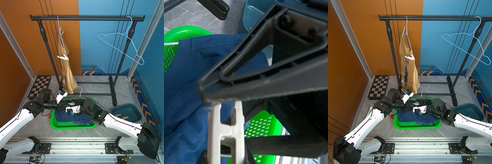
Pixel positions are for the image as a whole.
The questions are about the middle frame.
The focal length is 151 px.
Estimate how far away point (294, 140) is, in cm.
10.4
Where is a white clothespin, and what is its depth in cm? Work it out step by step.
Pixel: (215, 149)
Endpoints: (207, 155), (244, 154)
Size in pixels = √((244 - 207)² + (155 - 154)²) = 37 px
Actual size ≈ 2.0 cm
Depth = focal length × actual size / size in pixels = 151 × 2.0 / 37 = 8.2 cm
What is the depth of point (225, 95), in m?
0.075
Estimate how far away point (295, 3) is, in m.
0.113
